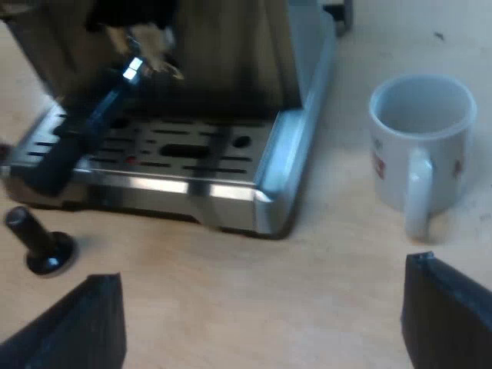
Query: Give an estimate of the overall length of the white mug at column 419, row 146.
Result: Estimated 13 cm.
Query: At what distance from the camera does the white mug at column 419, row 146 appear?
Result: 37 cm.
